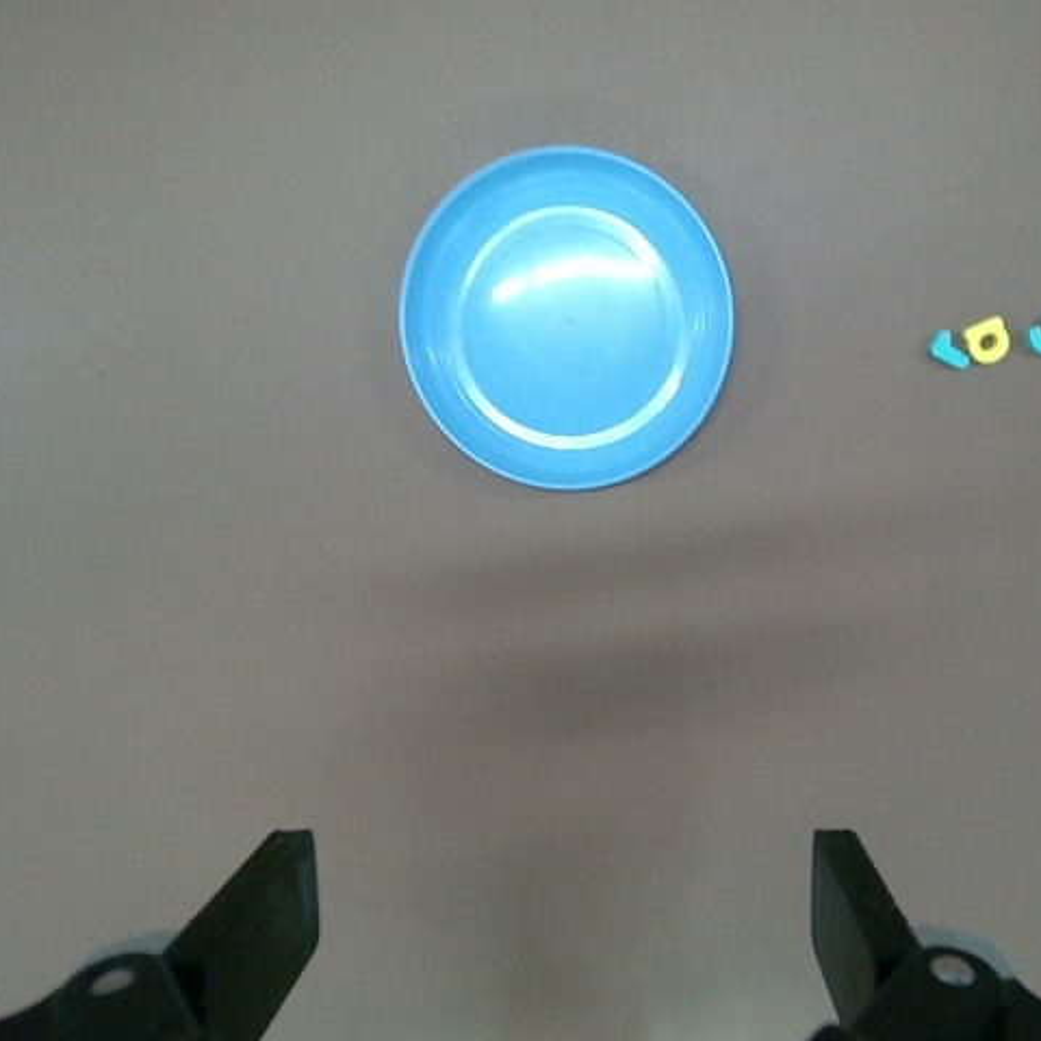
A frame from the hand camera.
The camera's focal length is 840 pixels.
Edge to edge, the blue plate spans 20 centimetres.
From the lens, the blue plate is about 51 centimetres away.
